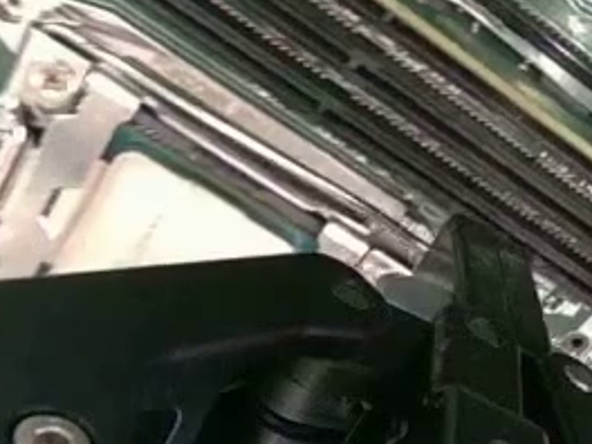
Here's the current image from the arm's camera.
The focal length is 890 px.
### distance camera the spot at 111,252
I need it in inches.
7.1 inches

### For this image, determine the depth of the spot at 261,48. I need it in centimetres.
16.0 centimetres

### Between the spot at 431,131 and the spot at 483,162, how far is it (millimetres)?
11 millimetres

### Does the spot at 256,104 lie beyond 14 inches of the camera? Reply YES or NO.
NO

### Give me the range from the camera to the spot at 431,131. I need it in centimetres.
16.2 centimetres

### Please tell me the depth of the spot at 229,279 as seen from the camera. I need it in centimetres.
10.4 centimetres

